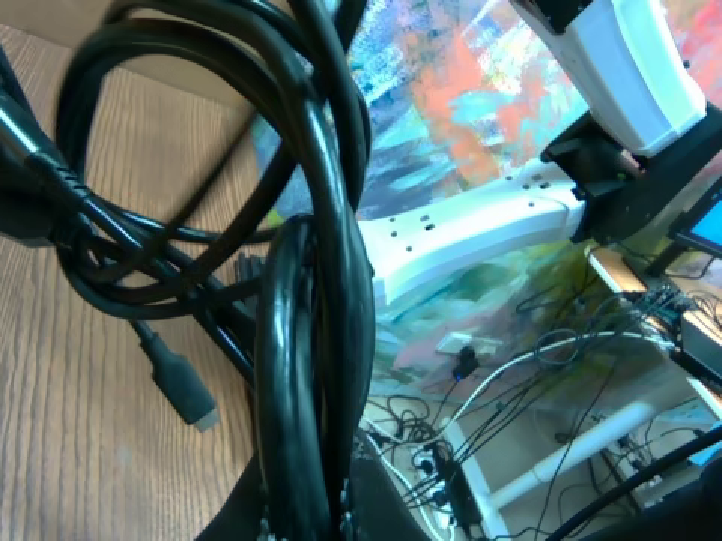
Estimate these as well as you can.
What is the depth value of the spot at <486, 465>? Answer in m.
Around 1.775 meters

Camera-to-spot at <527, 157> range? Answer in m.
Around 1.121 meters

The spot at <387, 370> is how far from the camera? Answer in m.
Around 1.660 meters

